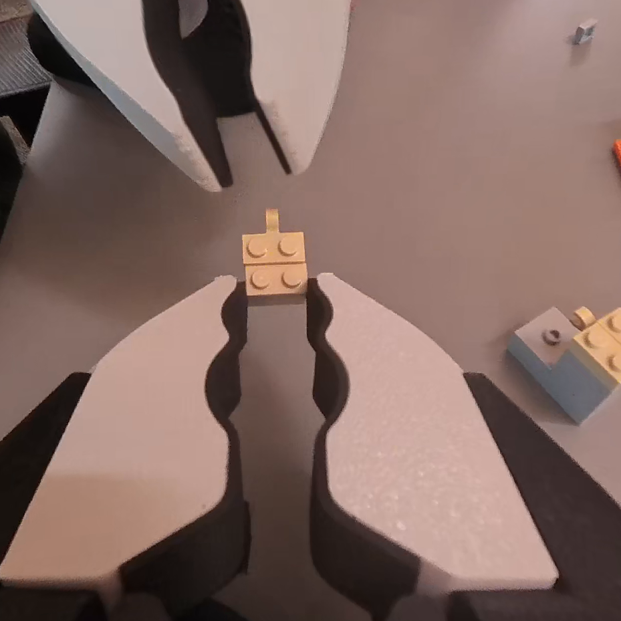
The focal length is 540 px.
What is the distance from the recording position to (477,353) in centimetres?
18.8

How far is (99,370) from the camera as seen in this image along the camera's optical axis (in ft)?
0.304

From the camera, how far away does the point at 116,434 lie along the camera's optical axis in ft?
0.264

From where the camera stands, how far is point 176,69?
11.5cm

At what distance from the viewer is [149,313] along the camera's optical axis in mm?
214

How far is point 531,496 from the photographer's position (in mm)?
74

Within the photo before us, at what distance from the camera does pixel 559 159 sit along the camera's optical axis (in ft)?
0.733

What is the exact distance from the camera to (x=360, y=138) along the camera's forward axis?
0.806 feet

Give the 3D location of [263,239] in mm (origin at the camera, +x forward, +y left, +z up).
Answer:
(138, 13, 18)

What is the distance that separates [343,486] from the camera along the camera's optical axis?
0.074 m
